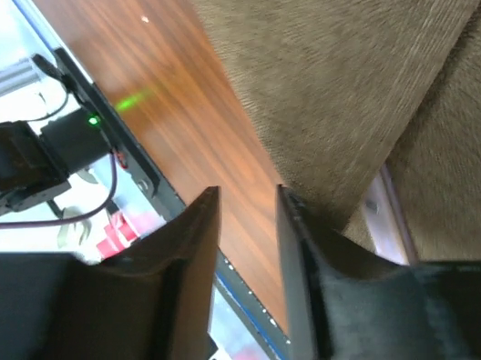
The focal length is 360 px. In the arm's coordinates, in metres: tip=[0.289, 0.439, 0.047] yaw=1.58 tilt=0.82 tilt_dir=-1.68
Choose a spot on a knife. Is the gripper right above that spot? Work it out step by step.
Knife: at (387, 215)
Going straight down, the gripper lands at: (291, 157)
Gap right in the picture ≈ 0.050 m
Gap up in the picture ≈ 0.015 m, ignoring height (the point only appears below the landing spot because of the viewpoint)
Picture right, in the arm's axes = (cos(yaw), sin(yaw)) = (cos(1.58), sin(1.58)) = (-0.009, 1.000)
Picture up, in the arm's axes = (-sin(yaw), cos(yaw)) = (-1.000, -0.009)
Move = gap right × picture right + gap up × picture up = 0.050 × (-0.009, 1.000) + 0.015 × (-1.000, -0.009) = (-0.015, 0.050) m
Goal = tip + move = (0.289, 0.439) + (-0.015, 0.050) = (0.274, 0.489) m
Length of the move = √((-0.015)² + 0.050²) = 0.052 m
Lined up (within 0.02 m)? 0.052 ≥ 0.02, so no
